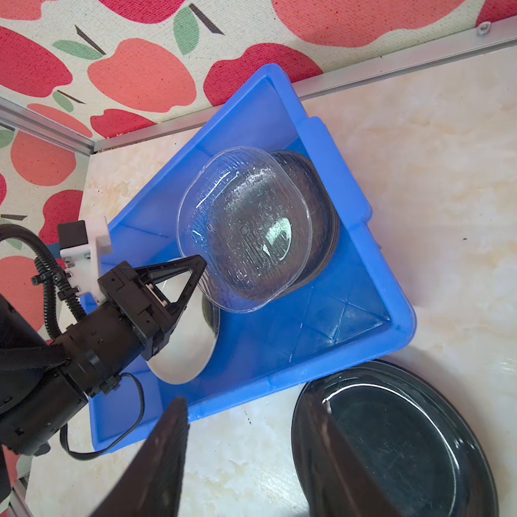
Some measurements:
Does the black plate seen at (415, 444) need moving right or left to be centred horizontally in the frame?
a: left
b: right
Answer: a: left
If the gripper moves 60 mm straight forward, do its fingertips overshoot the position level with the black plate seen at (415, 444)?
a: Yes
b: No
Answer: b: No
Should a helper move the blue plastic bin seen at (346, 320) left or right, as seen here, to put it in line with the gripper?
a: left
b: right
Answer: a: left
which way does the blue plastic bin seen at (346, 320) move in the image to get to the black plate seen at (415, 444), up or down?
a: down
b: up
Answer: a: down
